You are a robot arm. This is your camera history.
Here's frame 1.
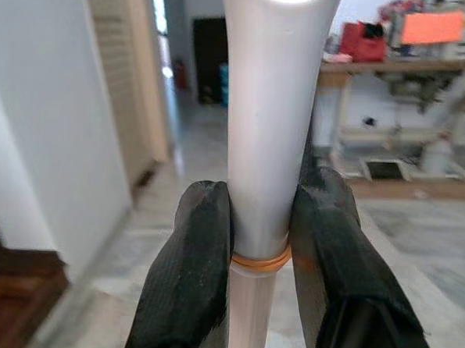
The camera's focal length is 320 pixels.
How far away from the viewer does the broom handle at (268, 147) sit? 78 mm.
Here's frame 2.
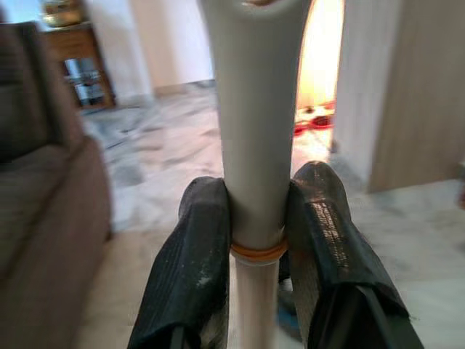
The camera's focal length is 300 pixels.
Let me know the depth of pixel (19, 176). 789 mm.
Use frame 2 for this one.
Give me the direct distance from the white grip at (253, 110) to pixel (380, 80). 1168 mm.
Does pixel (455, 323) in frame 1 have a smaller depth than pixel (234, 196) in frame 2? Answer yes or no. No.
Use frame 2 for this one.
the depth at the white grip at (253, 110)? 72 mm.
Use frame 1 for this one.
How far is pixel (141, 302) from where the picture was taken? 62 mm.
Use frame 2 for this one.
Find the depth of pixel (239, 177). 85 mm.
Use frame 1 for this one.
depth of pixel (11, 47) 881 mm.
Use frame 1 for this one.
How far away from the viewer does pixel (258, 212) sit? 88 mm.
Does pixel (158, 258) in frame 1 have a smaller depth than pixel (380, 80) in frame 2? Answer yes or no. Yes.
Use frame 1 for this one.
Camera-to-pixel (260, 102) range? 73 mm.
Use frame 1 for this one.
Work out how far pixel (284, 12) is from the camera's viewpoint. 62 mm.
